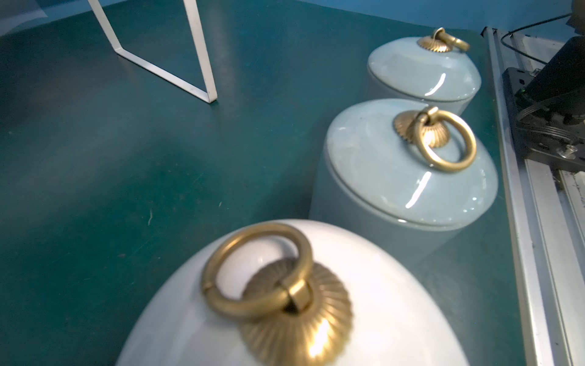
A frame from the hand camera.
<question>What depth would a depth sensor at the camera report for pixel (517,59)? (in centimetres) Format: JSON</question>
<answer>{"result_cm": 33.2}</answer>
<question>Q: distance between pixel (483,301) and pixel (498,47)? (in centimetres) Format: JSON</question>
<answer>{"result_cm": 44.0}</answer>
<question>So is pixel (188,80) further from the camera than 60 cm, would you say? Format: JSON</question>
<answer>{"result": false}</answer>
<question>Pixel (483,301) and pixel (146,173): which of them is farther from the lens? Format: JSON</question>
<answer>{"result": "pixel (146,173)"}</answer>
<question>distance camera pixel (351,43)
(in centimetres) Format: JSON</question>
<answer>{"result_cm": 34.0}</answer>
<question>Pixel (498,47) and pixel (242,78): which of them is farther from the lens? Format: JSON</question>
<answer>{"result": "pixel (498,47)"}</answer>
